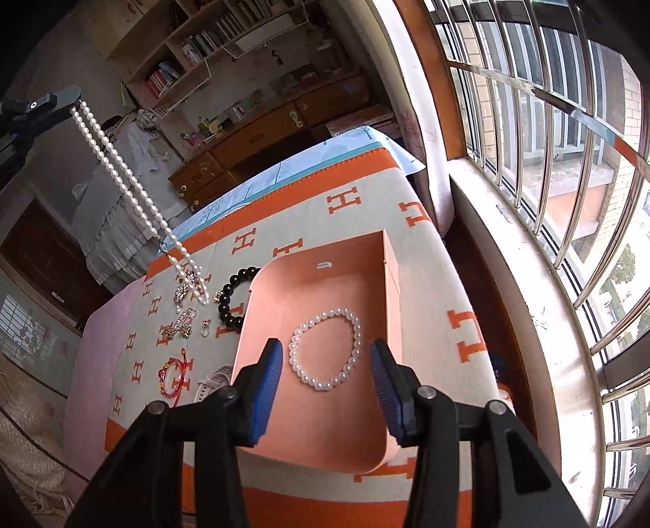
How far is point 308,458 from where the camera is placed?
15.3cm

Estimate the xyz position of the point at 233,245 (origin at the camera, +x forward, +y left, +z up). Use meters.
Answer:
(0.402, 0.157, 0.059)

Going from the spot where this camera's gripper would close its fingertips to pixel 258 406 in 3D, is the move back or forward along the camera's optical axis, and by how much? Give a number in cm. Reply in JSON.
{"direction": "back", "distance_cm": 5.4}

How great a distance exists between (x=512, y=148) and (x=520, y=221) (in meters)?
0.223

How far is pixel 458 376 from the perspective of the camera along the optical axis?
0.153 meters

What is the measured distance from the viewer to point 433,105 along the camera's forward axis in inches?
21.63

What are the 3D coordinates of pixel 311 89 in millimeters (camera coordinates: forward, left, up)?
(855, 63, 832)

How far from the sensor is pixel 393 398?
3.03 inches

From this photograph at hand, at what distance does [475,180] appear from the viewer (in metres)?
0.715

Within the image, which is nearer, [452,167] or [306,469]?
[306,469]

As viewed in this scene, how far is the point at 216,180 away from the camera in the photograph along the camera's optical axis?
1.202m

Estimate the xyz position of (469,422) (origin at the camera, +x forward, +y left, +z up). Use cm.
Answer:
(6.3, -4.8, -4.8)

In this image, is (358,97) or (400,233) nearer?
(400,233)

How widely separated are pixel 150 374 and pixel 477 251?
1.004 metres

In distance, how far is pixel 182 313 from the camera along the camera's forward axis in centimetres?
36.1

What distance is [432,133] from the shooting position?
23.76 inches

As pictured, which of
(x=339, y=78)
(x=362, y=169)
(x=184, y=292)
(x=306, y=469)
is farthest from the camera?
(x=339, y=78)

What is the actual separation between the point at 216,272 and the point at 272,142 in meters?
0.944

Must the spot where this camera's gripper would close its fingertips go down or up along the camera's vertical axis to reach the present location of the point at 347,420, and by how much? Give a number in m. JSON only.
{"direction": "down", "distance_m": 0.071}

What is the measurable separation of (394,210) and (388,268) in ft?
0.407

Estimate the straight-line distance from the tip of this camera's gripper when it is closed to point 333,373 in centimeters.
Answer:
7.9

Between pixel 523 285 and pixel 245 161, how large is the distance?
133.3cm

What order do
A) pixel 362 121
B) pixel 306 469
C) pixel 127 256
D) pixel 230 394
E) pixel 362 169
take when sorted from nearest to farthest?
pixel 230 394, pixel 306 469, pixel 362 169, pixel 362 121, pixel 127 256

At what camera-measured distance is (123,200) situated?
118.6 centimetres

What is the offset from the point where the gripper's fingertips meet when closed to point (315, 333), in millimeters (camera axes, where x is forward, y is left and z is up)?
(98, 11, -13)

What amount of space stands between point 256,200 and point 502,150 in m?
0.703

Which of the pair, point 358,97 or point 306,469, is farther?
point 358,97
